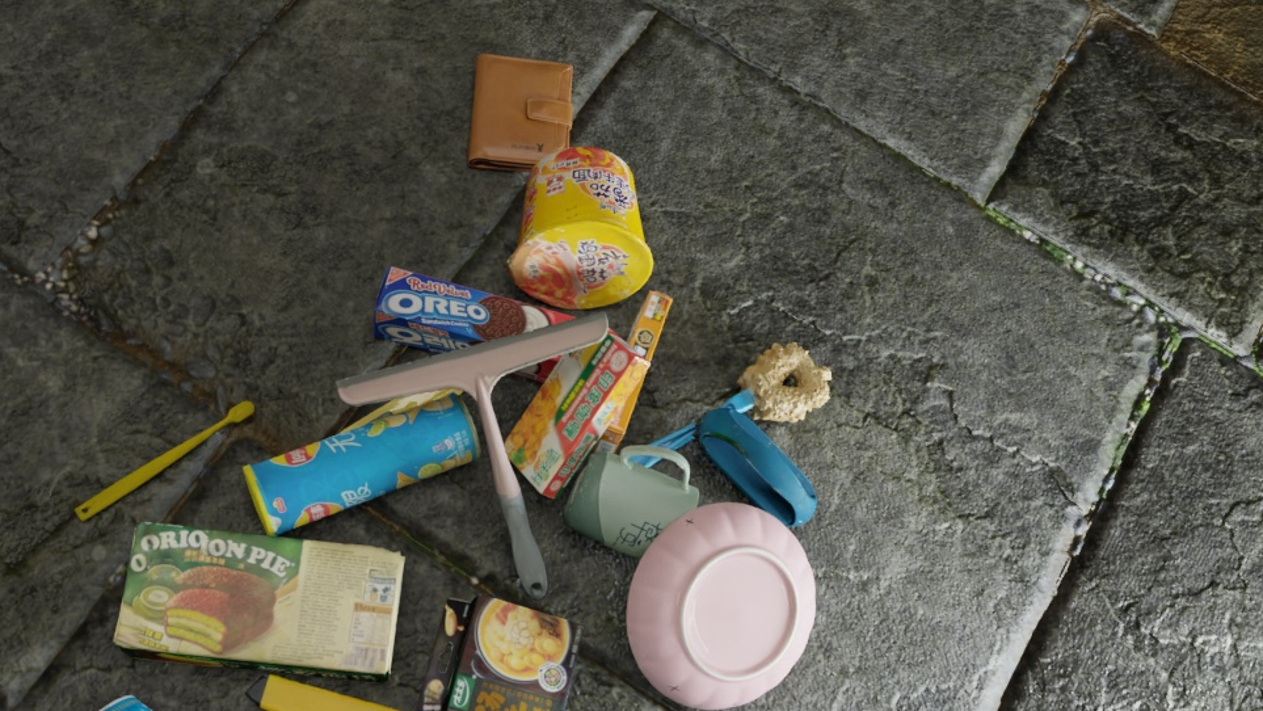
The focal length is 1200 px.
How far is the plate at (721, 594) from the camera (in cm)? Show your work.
Edges: (722, 502), (721, 709)
Actual span across the view ~ 18.7 cm
Span in the image = sqrt((722 - 721)**2 + (709 - 502)**2) = 207 px
Depth = focal length * actual span / span in the image = 1200 * 18.7 / 207 = 108.4 cm
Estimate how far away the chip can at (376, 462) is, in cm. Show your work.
Edges: (252, 499), (470, 416)
Actual span across the view ~ 21.7 cm
Span in the image = sqrt((470 - 252)**2 + (499 - 416)**2) = 233 px
Depth = focal length * actual span / span in the image = 1200 * 21.7 / 233 = 111.8 cm
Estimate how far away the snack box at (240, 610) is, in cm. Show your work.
Edges: (123, 588), (398, 617)
Actual span across the view ~ 24.7 cm
Span in the image = sqrt((398 - 123)**2 + (617 - 588)**2) = 277 px
Depth = focal length * actual span / span in the image = 1200 * 24.7 / 277 = 107.0 cm
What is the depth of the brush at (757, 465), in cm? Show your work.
Edges: (705, 413), (810, 519)
Actual span across the view ~ 14.1 cm
Span in the image = sqrt((810 - 705)**2 + (519 - 413)**2) = 149 px
Depth = focal length * actual span / span in the image = 1200 * 14.1 / 149 = 113.6 cm
